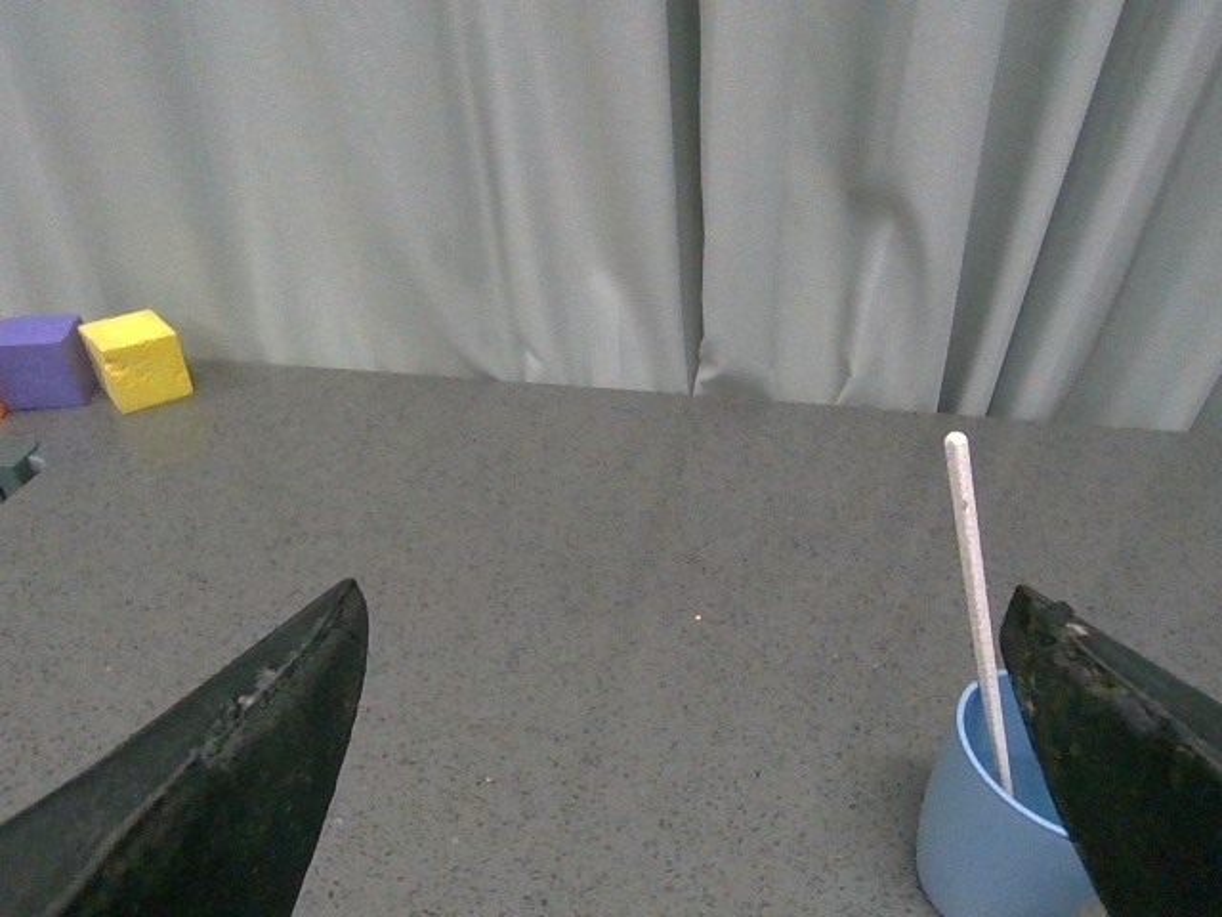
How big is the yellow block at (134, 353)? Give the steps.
Real size ≈ 8.2 cm
Edge pixels: (123, 314), (150, 405)
Size in the image = √((150 - 123)² + (405 - 314)²) = 95 px
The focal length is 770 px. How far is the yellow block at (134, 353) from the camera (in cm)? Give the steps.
Depth = focal length · real size / size in the image = 770 · 8.2 / 95 = 66.5 cm
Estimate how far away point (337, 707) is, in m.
0.087
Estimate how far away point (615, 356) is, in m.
0.695
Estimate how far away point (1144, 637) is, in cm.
47.7
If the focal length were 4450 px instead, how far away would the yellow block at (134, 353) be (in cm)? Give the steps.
Depth = focal length · real size / size in the image = 4450 · 8.2 / 95 = 384.1 cm
